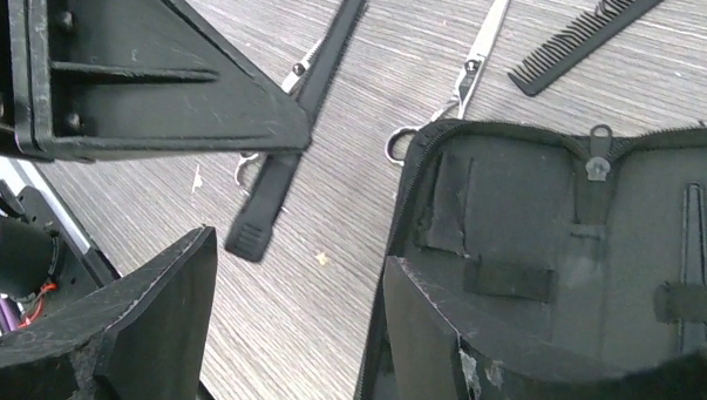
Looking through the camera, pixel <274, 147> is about 162 mm away.
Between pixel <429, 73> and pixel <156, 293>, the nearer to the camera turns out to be pixel <156, 293>.
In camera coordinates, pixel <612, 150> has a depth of 274 mm.
